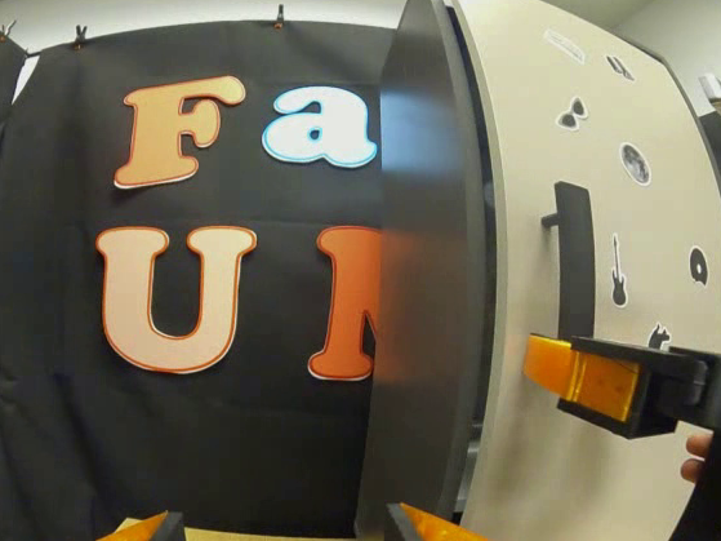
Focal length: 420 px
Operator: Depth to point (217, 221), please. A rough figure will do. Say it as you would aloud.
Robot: seventy-two centimetres
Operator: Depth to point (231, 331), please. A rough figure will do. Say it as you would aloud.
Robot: sixty-nine centimetres
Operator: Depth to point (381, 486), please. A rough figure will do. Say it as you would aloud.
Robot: forty-six centimetres
